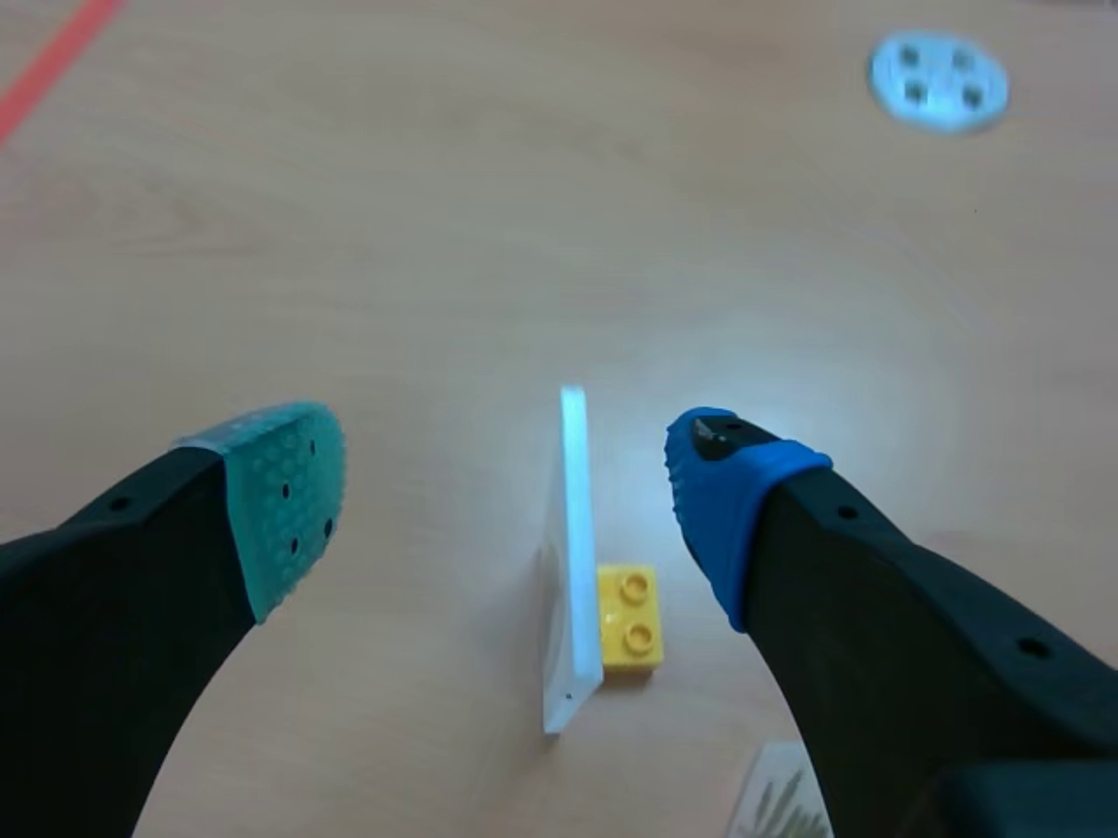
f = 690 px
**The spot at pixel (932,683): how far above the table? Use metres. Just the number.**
0.169

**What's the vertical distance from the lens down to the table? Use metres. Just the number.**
0.245

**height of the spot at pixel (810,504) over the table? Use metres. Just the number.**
0.155

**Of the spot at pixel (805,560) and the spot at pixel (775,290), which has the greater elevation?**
spot at pixel (805,560)

